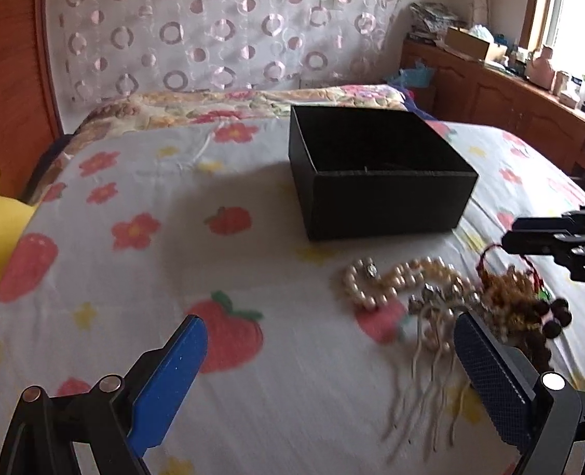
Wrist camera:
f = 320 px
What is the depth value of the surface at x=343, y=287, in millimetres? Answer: 200
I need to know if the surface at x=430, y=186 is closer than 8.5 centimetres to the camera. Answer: no
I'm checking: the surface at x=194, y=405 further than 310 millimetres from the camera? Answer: no
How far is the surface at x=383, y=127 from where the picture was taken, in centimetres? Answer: 29.7
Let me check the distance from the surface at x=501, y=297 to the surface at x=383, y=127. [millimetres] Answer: 200
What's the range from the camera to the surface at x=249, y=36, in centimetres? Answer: 171.2
